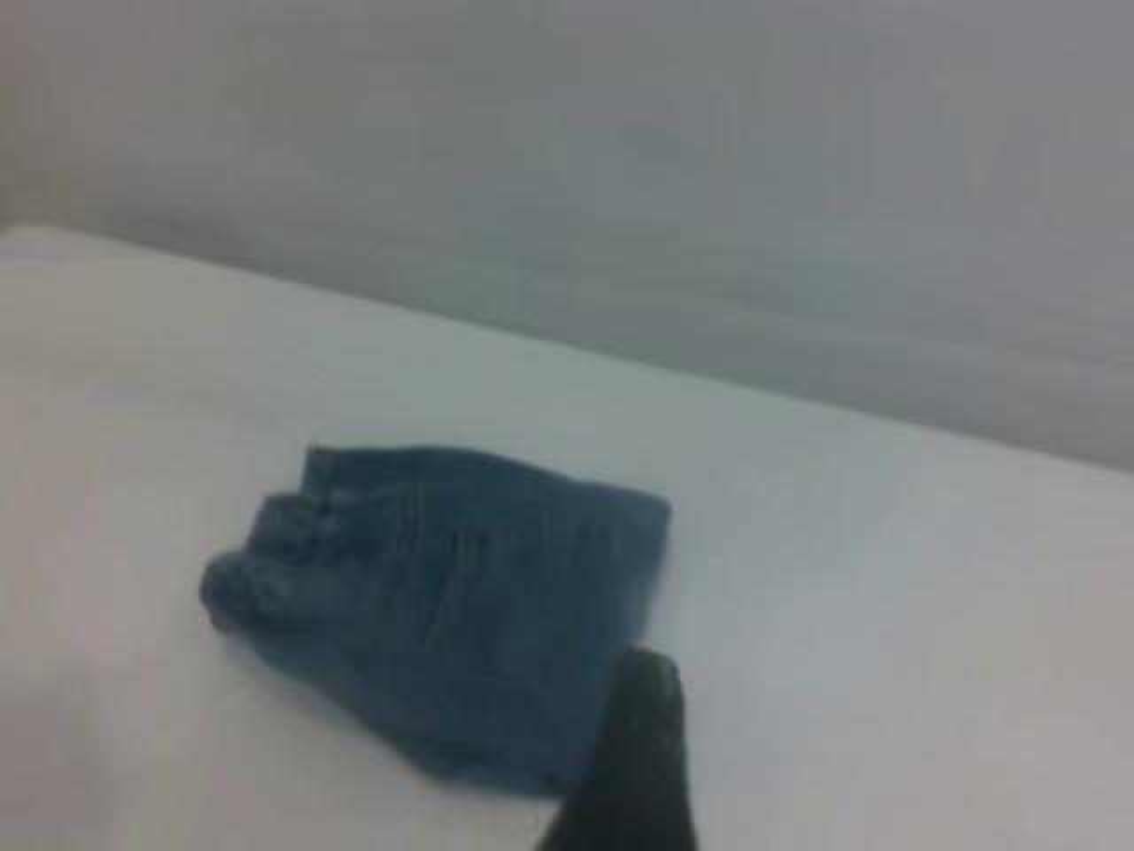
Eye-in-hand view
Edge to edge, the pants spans 10 inches.
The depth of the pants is 26 inches.
